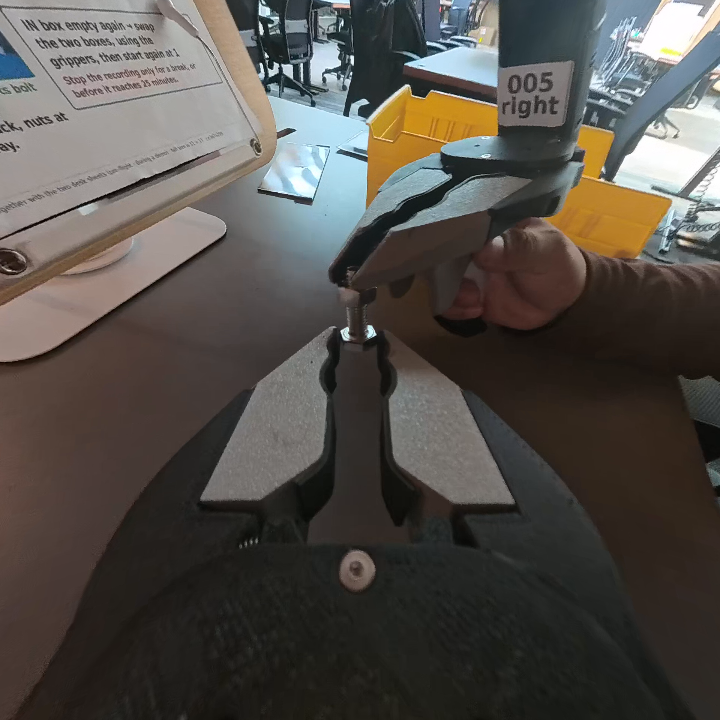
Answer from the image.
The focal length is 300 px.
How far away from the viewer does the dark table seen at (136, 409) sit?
About 19.3 centimetres
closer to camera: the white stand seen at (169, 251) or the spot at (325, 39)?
The white stand seen at (169, 251)
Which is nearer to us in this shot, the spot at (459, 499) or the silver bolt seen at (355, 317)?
The spot at (459, 499)
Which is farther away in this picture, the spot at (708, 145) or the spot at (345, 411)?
The spot at (708, 145)
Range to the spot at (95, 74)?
About 17.3 centimetres
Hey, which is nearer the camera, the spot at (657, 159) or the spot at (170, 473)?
The spot at (170, 473)
